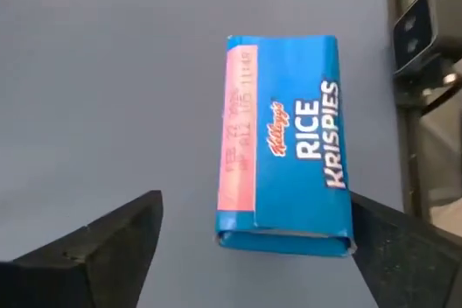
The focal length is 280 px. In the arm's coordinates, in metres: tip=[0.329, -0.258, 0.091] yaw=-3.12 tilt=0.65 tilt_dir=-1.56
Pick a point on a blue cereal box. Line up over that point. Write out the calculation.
Blue cereal box: at (284, 203)
Spot straight below the gripper: (251, 202)
Offset right in the picture ~ 0.005 m
Offset up in the picture ~ -0.005 m
Picture right, in the arm's axes = (cos(yaw), sin(yaw)) = (cos(-3.12), sin(-3.12)) = (-1.000, -0.022)
Picture up, in the arm's axes = (-sin(yaw), cos(yaw)) = (0.022, -1.000)
Move = offset right * picture right + offset up * picture up = 0.005 * (-1.000, -0.022) + (-0.005) * (0.022, -1.000) = (-0.005, 0.005) m
New position = tip + move = (0.329, -0.258) + (-0.005, 0.005) = (0.324, -0.253) m
Distance to move = sqrt((-0.005)**2 + 0.005**2) = 0.007 m
Lined up before the move (within 0.02 m)? 0.007 < 0.02, so yes
